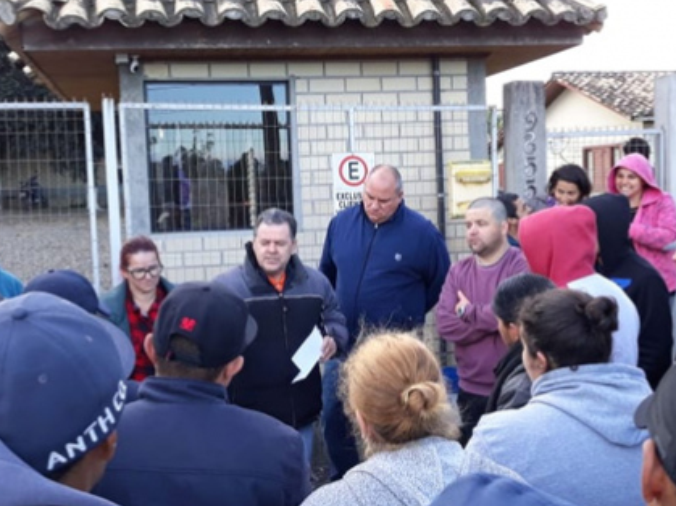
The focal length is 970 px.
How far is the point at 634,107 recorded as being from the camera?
1254 inches

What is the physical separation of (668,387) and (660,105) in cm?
807

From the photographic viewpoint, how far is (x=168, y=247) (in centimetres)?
840

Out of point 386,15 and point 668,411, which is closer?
point 668,411

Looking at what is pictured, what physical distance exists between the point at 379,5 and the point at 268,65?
1.17m

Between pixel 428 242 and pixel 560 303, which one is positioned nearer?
pixel 560 303

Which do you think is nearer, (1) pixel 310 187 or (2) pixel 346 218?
(2) pixel 346 218

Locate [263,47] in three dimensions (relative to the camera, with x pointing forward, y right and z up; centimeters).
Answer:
(832, -63, 175)

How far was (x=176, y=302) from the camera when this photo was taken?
120 inches

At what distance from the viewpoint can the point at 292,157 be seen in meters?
8.80

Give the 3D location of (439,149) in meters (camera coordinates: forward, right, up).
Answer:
(9.03, 0.95, 0.97)

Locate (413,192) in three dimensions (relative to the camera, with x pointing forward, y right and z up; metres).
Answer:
(8.99, 0.70, 0.56)

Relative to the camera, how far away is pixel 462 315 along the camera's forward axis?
5771mm

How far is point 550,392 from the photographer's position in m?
3.02

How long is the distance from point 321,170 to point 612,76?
32.3 meters

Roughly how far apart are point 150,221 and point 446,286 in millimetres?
3405

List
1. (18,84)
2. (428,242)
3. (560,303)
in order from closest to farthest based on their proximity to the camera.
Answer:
(560,303) → (428,242) → (18,84)

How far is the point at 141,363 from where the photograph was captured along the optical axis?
17.9ft

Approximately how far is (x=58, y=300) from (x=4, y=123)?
6315 mm

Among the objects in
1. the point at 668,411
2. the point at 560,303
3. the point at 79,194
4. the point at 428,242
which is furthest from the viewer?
the point at 79,194

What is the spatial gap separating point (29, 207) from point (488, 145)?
4213 mm

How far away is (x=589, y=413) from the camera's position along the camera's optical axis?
288 centimetres

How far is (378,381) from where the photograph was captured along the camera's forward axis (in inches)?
107
